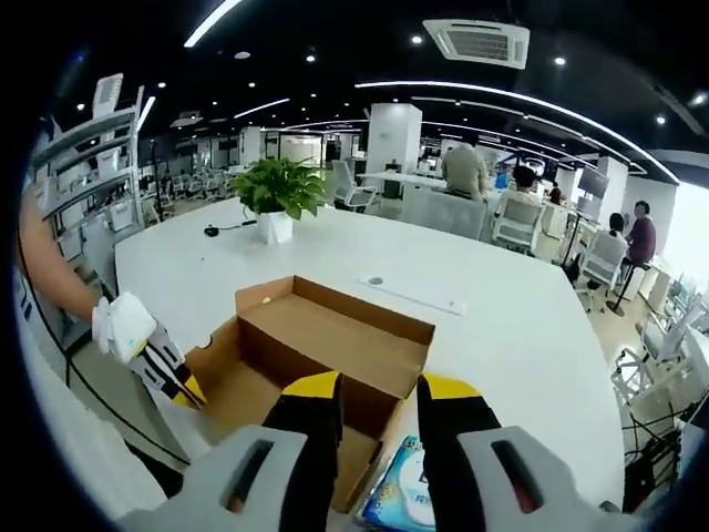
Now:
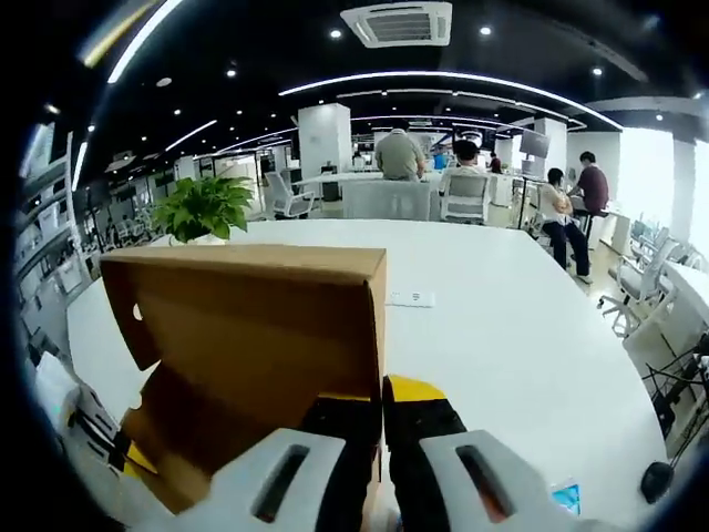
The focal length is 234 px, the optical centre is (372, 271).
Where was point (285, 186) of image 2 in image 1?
[350, 177]
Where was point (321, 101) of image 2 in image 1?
[395, 99]
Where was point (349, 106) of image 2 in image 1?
[422, 110]
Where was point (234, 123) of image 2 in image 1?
[306, 104]
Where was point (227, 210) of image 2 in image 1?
[302, 194]
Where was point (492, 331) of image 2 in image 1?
[504, 346]
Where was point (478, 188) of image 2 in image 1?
[531, 217]
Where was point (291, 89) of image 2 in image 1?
[368, 83]
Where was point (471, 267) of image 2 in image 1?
[503, 291]
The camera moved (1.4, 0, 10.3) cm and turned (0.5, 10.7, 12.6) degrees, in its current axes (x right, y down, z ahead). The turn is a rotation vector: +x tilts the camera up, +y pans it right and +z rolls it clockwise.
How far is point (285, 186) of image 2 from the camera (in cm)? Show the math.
Same point in image 1: (350, 177)
Lens distortion: too large to triangulate
Depth ~ 241.9 cm
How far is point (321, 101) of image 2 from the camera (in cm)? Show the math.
Same point in image 1: (395, 99)
Lens distortion: too large to triangulate
Depth ~ 431.5 cm
